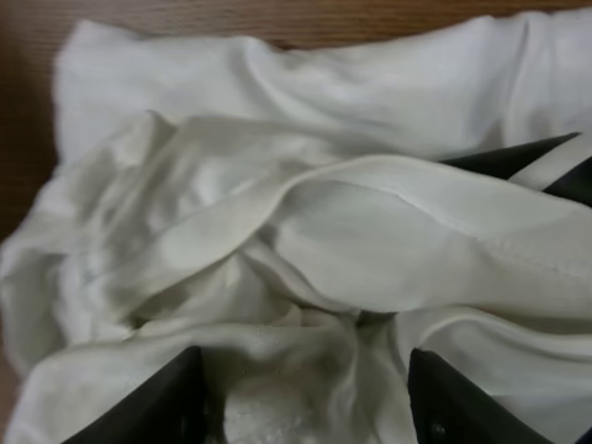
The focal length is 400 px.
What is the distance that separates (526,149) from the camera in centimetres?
10.2

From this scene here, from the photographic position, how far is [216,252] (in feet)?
0.350

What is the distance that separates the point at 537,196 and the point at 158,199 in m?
0.099

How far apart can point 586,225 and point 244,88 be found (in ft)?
0.340

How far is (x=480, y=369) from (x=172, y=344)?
73 mm

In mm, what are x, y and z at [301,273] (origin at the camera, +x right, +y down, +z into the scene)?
(2, 14, 107)

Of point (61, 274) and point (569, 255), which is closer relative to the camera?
point (569, 255)

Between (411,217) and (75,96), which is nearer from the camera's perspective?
(411,217)

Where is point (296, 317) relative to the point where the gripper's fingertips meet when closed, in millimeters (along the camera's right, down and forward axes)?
(-4, -9, 12)

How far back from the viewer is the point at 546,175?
9.5cm

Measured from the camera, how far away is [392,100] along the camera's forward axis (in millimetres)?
120

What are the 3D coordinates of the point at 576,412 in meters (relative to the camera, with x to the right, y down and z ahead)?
(0.067, 0.045, 0.091)

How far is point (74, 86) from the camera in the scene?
148mm

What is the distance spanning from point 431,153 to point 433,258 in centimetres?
3.7

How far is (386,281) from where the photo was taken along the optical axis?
0.102 meters

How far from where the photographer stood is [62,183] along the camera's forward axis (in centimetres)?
12.9

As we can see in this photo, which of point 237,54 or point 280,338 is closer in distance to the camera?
point 280,338

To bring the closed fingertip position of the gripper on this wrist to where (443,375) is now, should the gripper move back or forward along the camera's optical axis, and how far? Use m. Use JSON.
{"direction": "back", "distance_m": 0.019}

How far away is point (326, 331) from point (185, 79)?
9.4 centimetres

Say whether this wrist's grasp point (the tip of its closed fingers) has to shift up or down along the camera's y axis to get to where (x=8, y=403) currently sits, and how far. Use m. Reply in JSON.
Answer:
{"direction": "down", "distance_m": 0.071}

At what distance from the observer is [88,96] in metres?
0.147

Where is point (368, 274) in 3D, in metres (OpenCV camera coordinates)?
(0.019, 0.014, 0.103)

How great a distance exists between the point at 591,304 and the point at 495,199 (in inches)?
1.20

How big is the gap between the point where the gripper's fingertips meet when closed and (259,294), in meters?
0.024

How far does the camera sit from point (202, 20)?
15.1 cm
